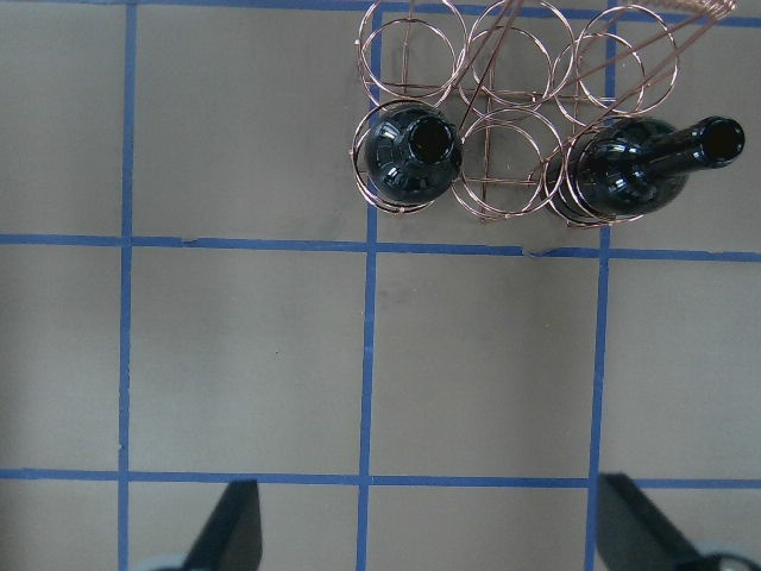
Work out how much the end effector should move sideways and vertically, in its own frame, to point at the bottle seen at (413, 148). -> right: 4 millimetres; up: 120 millimetres
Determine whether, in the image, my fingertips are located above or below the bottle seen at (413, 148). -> below
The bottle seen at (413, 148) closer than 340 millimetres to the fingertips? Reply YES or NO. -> YES
